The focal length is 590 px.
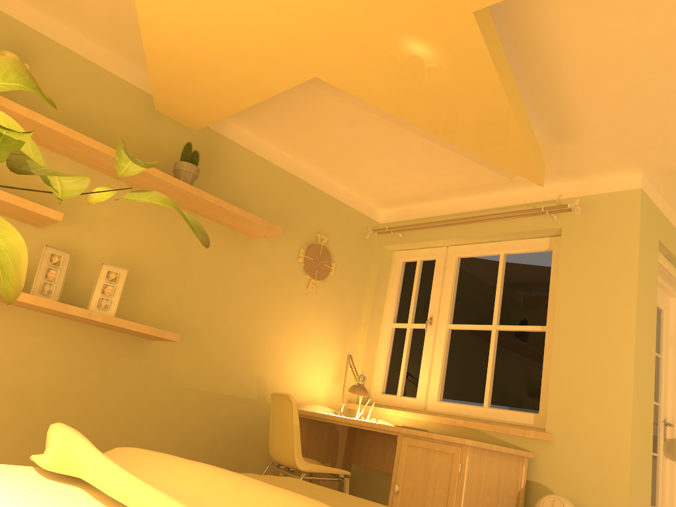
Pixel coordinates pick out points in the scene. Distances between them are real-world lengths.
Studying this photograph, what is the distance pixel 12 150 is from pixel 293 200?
3820 millimetres

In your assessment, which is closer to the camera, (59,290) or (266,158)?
(59,290)

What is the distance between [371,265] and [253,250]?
3.87 ft

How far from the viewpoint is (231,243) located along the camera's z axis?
376 cm

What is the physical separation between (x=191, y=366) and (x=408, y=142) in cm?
189

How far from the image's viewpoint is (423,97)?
267 cm

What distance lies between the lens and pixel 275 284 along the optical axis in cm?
399

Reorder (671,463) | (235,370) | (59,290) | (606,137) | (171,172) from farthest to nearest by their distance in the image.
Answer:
1. (671,463)
2. (235,370)
3. (171,172)
4. (606,137)
5. (59,290)

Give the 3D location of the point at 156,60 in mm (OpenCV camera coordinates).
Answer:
(-861, -917, 2782)

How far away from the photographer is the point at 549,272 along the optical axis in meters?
3.82

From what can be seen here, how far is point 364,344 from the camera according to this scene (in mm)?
4519

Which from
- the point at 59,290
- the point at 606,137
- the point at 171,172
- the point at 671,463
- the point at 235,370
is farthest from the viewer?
the point at 671,463

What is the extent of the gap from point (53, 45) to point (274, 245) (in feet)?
5.76

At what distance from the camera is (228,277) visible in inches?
147

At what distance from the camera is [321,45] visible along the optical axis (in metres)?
2.44

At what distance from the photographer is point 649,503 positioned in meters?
3.16

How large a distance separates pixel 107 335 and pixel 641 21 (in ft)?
9.56

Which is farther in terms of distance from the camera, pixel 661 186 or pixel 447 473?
pixel 661 186

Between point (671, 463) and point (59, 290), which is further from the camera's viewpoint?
point (671, 463)

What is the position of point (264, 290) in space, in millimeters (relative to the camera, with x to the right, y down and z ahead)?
(-493, 245, 3921)

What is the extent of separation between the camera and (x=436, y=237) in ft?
14.4

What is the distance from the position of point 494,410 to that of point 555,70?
6.95 feet

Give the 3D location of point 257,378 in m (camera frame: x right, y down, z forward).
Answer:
(-0.52, 0.82, 3.83)
